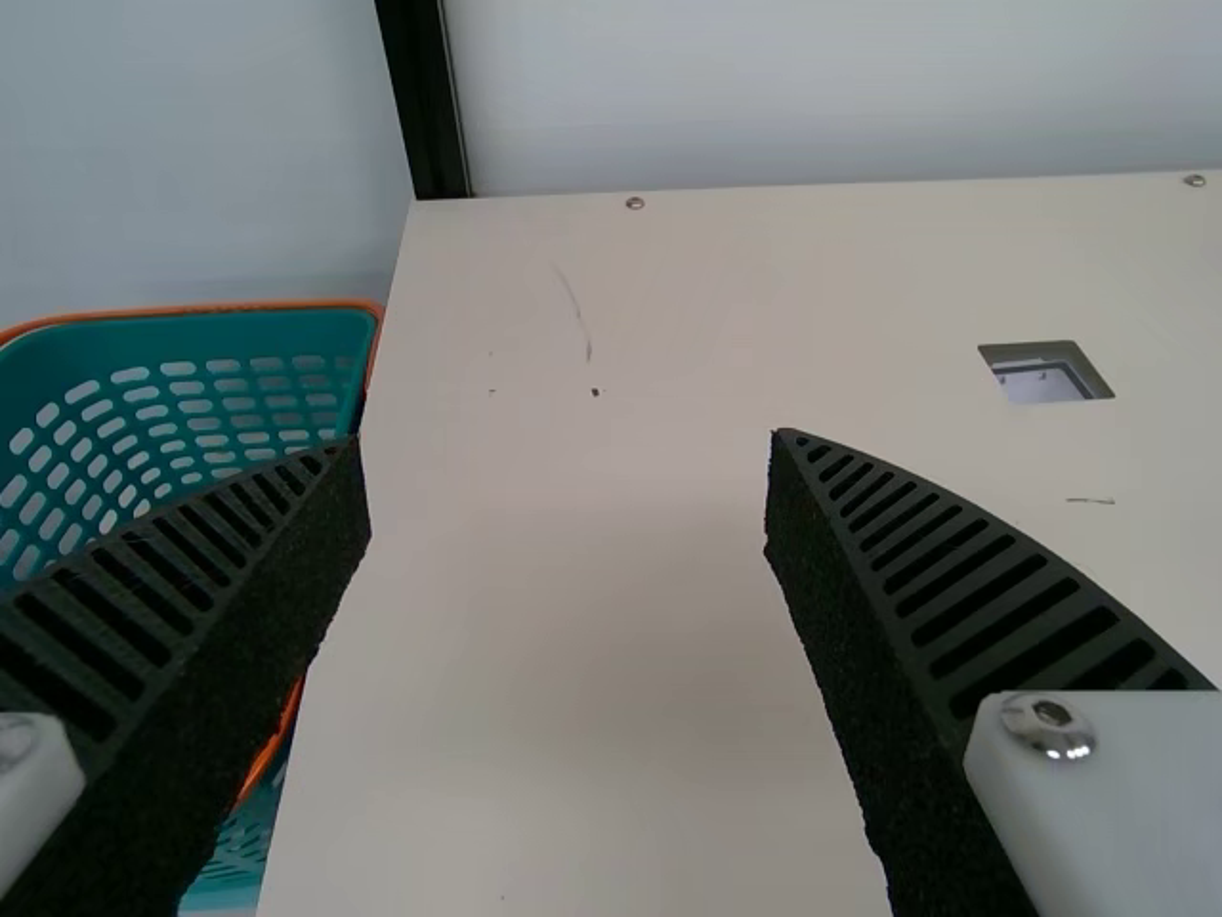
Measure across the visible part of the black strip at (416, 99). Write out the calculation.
Actual span ≈ 4.1 cm
Edge pixels: (395, 104), (453, 92)
Span in the image = sqrt((453 - 395)^2 + (104 - 92)^2) = 59 px
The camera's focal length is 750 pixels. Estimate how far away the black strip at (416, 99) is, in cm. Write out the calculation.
Depth = focal length * actual span / span in the image = 750 * 4.1 / 59 = 52.1 cm
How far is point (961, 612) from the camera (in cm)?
8.8
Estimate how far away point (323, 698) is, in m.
0.305
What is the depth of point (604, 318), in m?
0.466
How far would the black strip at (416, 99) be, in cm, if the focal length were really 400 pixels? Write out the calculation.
Depth = focal length * actual span / span in the image = 400 * 4.1 / 59 = 27.8 cm
